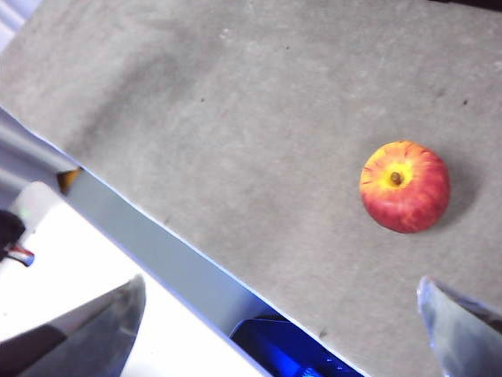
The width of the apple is 7 centimeters.
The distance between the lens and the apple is 30 centimeters.
